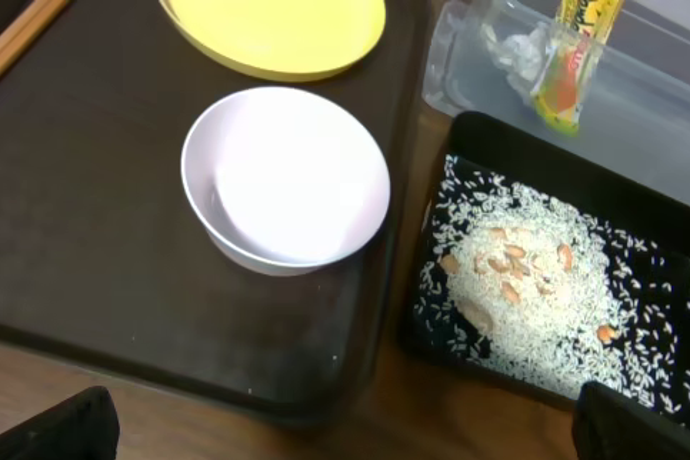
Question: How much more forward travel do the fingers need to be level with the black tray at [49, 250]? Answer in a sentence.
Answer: Along where the gripper points, the separation between its tips and the black tray at [49, 250] is 16.3 cm.

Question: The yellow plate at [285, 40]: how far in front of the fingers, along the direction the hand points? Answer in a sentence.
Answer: Ignoring sideways offset, the yellow plate at [285, 40] is ahead of the fingertips along the approach axis by 33.1 cm.

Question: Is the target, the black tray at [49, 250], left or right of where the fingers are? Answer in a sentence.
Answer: For alignment with the black tray at [49, 250], the direction of travel is left.

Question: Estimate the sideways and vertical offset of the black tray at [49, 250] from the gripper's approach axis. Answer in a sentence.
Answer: To center the black tray at [49, 250] on the tool axis, the gripper moves 16.2 cm to the left and 3.4 cm down.

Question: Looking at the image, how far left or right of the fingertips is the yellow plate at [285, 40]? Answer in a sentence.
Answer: Measured sideways from the fingers, the position of the yellow plate at [285, 40] is 4.2 cm to the left.

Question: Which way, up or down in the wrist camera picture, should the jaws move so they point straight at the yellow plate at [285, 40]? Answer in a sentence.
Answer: As shown by the wrist cam, the gripper reaches the yellow plate at [285, 40] in aim by moving up.

